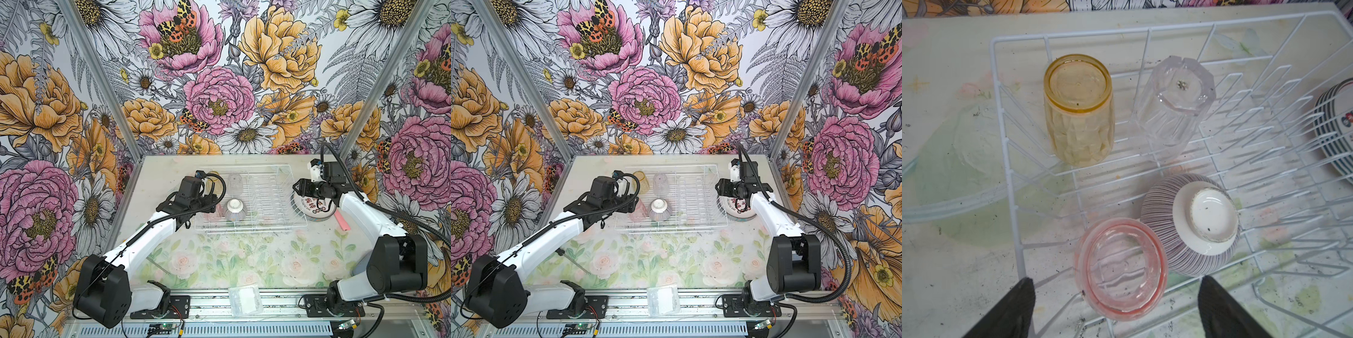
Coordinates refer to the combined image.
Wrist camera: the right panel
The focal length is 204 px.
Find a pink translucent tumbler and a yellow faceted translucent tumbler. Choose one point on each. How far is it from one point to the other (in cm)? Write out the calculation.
Pink translucent tumbler: pixel (1120, 269), depth ≈ 24.4 cm
Yellow faceted translucent tumbler: pixel (1077, 113), depth ≈ 17.9 cm
Difference across the image ≈ 16.2 cm
Depth difference = 24.4 - 17.9 = 6.5 cm
Total distance = sqrt(difference across the image^2 + depth difference^2) = sqrt(16.2^2 + 6.5^2) = 17.5 cm
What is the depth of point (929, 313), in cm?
20.6
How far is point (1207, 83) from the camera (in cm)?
20.4
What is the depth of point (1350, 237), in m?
0.300
